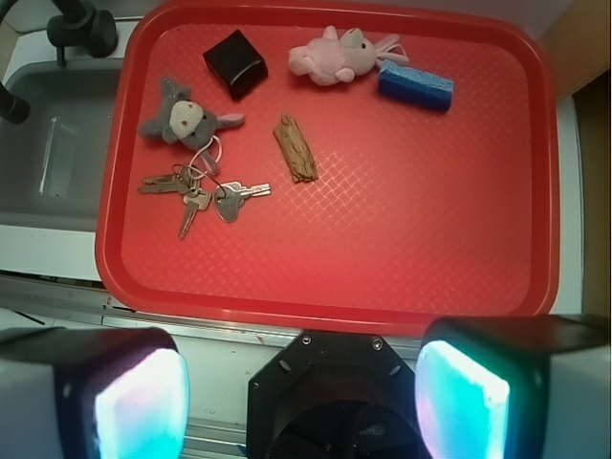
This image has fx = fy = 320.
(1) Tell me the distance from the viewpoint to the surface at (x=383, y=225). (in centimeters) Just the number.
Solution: 29.3
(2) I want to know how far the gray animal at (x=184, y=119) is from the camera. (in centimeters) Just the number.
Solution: 26.6
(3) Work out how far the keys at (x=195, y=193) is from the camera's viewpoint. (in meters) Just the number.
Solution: 0.294
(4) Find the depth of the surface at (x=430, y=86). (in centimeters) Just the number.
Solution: 28.1
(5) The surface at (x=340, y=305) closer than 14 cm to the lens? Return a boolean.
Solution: False
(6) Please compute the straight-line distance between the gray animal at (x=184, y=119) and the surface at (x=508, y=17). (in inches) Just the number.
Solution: 13.5
